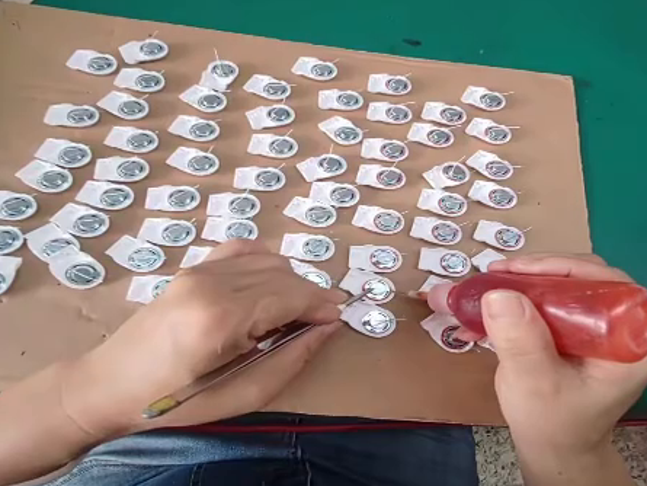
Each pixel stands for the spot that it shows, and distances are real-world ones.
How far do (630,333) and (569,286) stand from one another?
2.7cm

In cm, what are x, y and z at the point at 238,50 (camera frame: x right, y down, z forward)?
(-5.9, -18.0, 31.0)

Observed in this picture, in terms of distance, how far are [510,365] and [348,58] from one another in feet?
0.923

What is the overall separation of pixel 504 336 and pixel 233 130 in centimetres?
22.3

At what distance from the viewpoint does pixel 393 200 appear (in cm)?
27.8

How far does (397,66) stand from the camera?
0.317m

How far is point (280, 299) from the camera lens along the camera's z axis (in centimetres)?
17.5

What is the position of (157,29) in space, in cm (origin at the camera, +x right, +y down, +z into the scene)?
(-11.5, -19.6, 30.4)

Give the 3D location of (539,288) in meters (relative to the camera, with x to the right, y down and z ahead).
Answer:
(0.082, 0.022, 0.171)

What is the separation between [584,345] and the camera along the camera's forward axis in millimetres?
160

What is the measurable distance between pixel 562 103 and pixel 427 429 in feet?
1.225

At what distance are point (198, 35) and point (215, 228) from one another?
190 millimetres

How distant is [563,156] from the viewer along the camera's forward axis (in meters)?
0.305

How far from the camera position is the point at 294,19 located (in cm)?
33.7

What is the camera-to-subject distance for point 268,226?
0.874ft

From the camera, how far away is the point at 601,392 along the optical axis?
0.572 ft

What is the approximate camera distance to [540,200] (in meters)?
0.291
